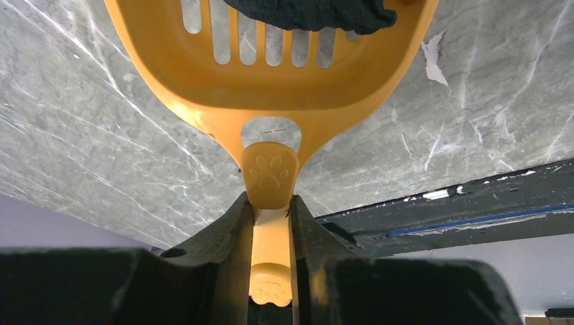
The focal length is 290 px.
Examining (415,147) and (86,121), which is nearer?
(415,147)

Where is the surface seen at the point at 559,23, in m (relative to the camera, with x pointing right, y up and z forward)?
(0.114, 0.059, 0.121)

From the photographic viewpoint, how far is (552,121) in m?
0.164

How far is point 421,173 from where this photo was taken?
22.2cm

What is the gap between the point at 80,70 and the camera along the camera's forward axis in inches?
7.05

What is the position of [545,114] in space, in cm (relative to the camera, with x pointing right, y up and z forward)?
(14.4, 2.8, 16.0)

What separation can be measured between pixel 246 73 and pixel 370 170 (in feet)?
0.462

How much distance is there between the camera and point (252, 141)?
21.6 cm

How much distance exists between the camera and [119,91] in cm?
19.0

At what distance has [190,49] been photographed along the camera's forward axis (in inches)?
4.68

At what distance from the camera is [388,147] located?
20.3 cm

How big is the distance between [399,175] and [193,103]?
0.574 ft

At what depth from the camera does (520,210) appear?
0.245 meters

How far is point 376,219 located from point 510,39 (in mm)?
199

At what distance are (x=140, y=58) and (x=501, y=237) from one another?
1.115 feet

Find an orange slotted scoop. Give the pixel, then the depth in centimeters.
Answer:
(271,101), 11.5 centimeters

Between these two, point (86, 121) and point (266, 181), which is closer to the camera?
point (266, 181)

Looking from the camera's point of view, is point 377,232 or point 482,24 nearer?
point 482,24
